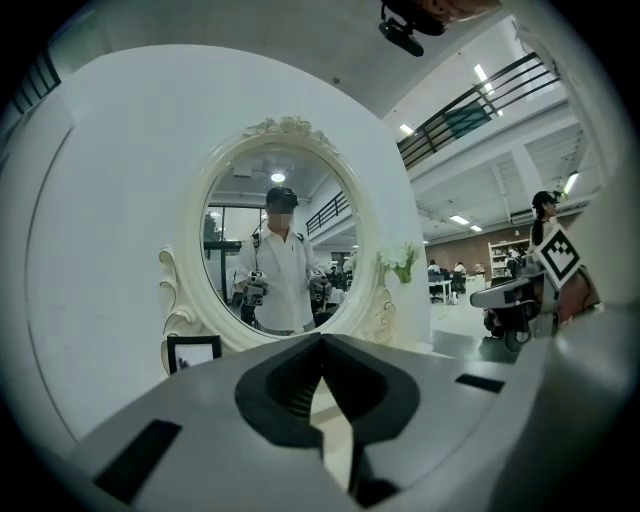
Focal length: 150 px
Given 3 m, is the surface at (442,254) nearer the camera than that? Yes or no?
No
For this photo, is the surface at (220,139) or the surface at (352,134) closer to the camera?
surface at (220,139)
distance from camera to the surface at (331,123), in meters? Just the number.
0.516
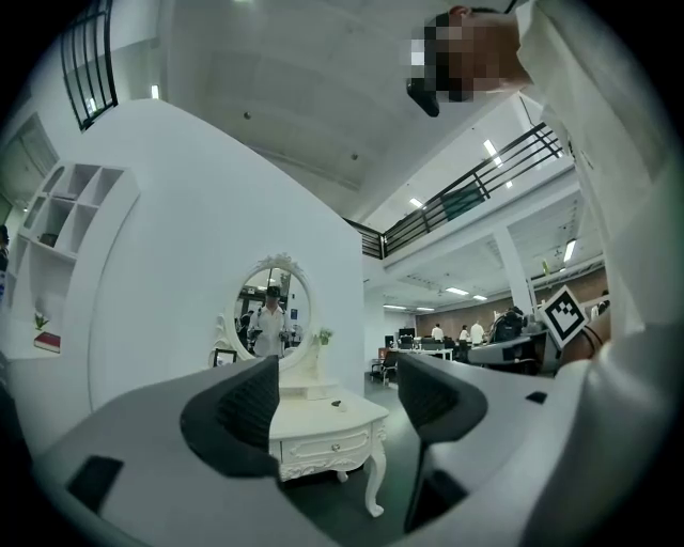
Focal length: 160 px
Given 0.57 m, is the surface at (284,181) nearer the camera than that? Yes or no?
No
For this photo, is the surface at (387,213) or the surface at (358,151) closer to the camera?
surface at (358,151)
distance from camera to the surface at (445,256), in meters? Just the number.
3.026
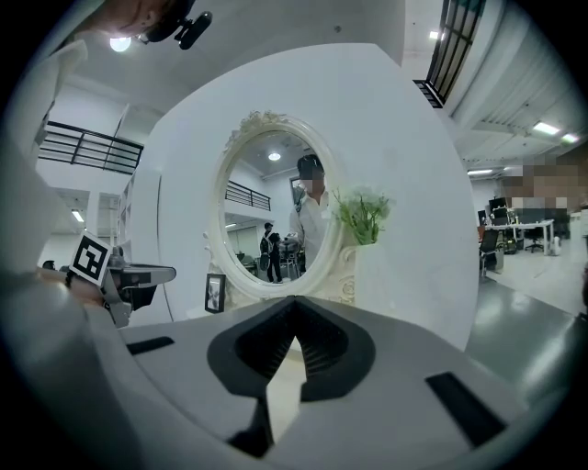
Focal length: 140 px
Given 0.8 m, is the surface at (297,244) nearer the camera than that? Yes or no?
Yes
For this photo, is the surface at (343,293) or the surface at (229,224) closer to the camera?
surface at (343,293)
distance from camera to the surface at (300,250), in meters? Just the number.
0.446
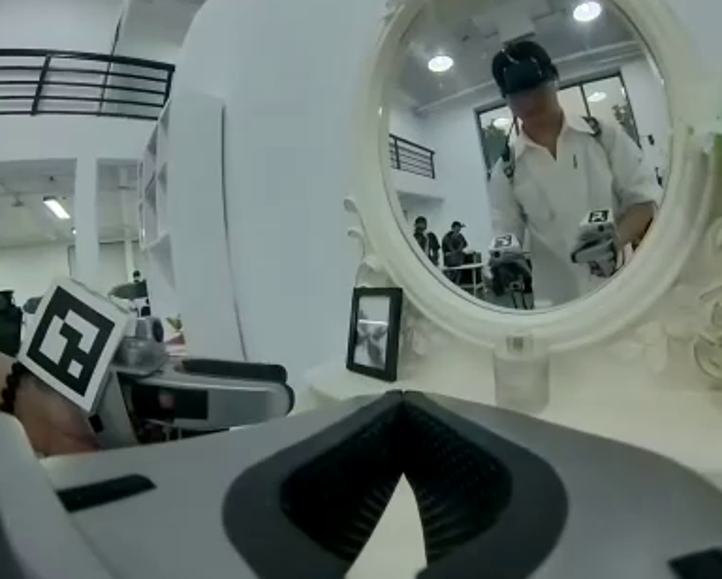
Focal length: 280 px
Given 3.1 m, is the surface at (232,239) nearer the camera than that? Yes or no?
Yes
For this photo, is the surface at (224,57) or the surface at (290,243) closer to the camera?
surface at (290,243)
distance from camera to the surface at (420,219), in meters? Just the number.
0.498
